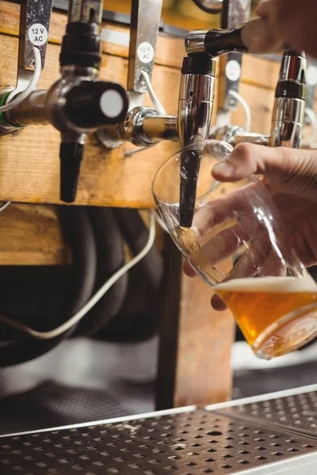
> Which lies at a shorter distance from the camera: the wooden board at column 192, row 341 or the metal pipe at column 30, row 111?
metal pipe
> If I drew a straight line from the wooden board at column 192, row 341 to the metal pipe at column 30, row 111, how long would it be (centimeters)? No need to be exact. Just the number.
35
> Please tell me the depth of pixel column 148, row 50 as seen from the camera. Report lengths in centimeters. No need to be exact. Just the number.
95
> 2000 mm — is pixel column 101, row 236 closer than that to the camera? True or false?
True
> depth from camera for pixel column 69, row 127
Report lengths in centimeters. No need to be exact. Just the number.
72
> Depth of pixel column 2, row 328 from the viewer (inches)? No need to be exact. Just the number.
42
